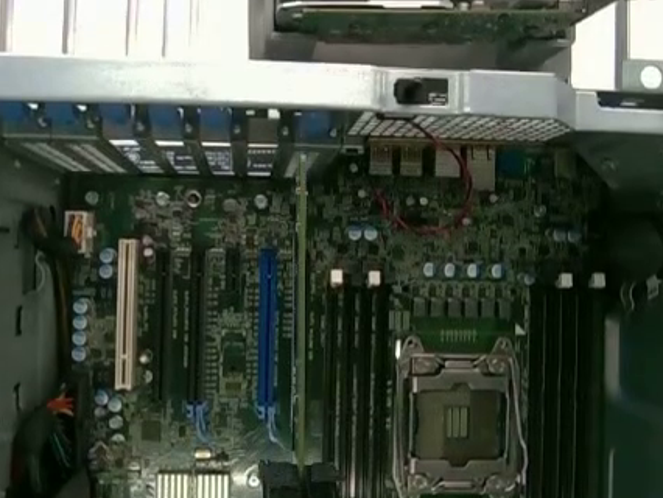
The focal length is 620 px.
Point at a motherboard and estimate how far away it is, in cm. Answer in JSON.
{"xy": [369, 316], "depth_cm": 36.8}
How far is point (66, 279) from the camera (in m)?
0.356
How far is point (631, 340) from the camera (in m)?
0.354
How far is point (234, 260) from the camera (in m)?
0.362
